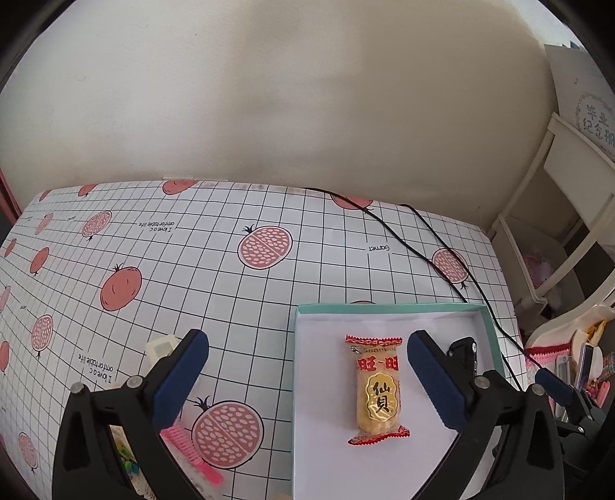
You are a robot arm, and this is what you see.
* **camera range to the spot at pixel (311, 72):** 27 centimeters
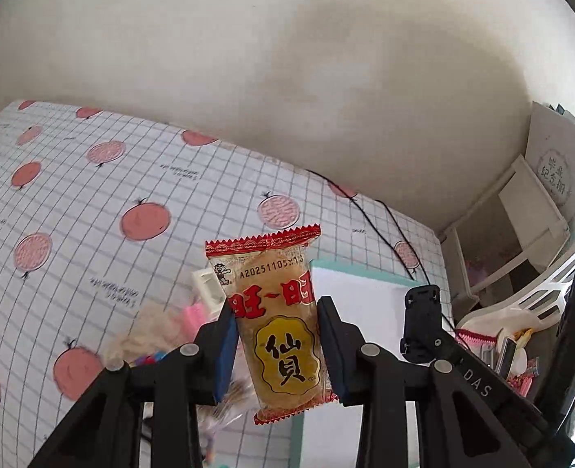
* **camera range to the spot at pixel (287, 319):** 10 centimeters
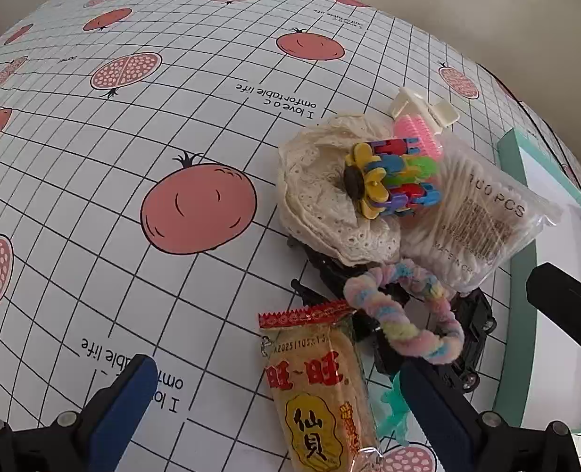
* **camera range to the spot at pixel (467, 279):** 12 centimeters
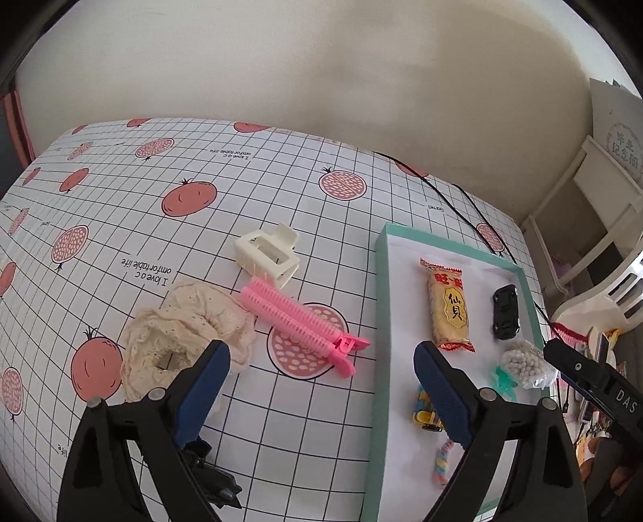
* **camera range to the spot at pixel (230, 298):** 19 centimeters
